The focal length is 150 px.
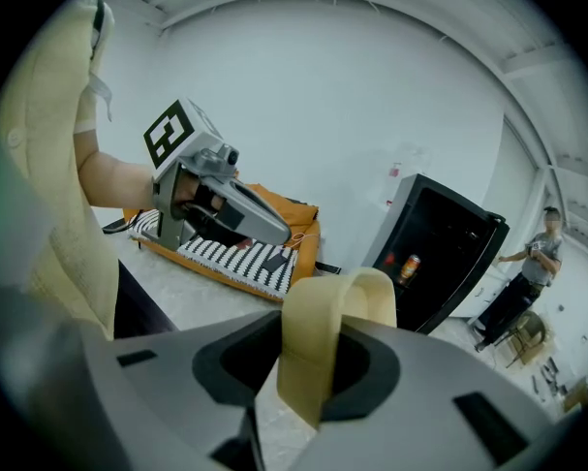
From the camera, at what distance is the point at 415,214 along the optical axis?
0.638 metres

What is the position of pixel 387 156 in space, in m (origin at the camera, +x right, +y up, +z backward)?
(0.665, 0.564, -0.863)

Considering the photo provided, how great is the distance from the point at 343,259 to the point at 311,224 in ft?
1.773

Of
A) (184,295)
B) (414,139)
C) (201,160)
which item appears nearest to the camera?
(201,160)

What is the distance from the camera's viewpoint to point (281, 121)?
3.156 feet

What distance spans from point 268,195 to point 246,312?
901mm

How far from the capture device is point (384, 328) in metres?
0.064

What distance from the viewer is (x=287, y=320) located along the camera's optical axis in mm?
99

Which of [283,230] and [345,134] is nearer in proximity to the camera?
[283,230]

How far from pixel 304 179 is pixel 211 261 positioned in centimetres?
90.2

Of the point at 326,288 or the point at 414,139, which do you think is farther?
the point at 414,139

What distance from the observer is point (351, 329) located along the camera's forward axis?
67mm

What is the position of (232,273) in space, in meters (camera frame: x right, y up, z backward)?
(-0.354, -0.221, -0.794)

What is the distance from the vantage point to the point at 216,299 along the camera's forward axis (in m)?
0.955

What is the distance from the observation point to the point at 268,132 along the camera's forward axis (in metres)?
1.020

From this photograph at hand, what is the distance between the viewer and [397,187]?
2.632 ft

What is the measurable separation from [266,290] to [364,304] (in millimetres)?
737

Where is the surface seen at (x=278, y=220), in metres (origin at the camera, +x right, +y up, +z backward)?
(-0.017, 0.016, -0.155)

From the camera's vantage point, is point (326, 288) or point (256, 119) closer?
point (326, 288)

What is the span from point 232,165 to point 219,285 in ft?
3.731

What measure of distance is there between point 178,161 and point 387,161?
119.3cm

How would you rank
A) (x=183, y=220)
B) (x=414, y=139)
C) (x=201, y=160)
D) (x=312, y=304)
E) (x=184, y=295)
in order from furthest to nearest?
(x=184, y=295)
(x=414, y=139)
(x=183, y=220)
(x=201, y=160)
(x=312, y=304)

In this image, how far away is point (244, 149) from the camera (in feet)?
3.721
